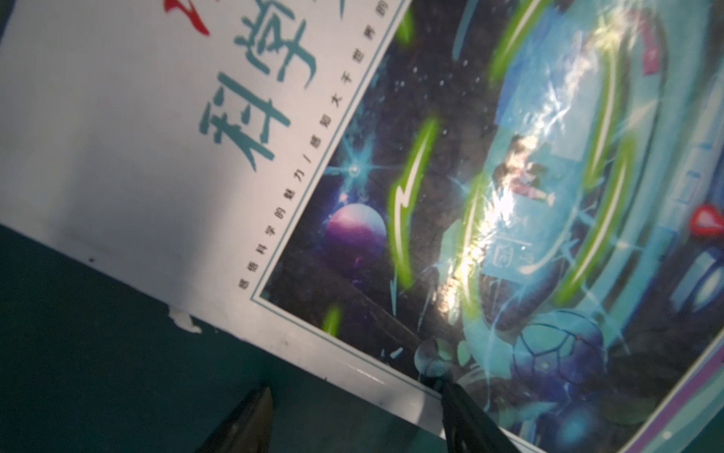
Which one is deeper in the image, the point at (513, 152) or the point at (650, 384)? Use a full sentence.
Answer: Out of the point at (650, 384) and the point at (513, 152), the one further from the camera is the point at (650, 384).
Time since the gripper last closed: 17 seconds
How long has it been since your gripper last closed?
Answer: It has been 17 seconds since my gripper last closed.
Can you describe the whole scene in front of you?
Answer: A glossy printed sheet or booklet cover with a white margin and Chinese characters lies at an angle on a dark green surface. Its artwork shows a dark space scene with a purple planet, light blue shapes and bright green streaks, and light glares off it. The dark tips of my gripper are visible at the bottom edge.
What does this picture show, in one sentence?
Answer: It shows a colourful space-themed cover with Chinese writing lying on a dark green surface, with two dark gripper tips at the bottom of the view.
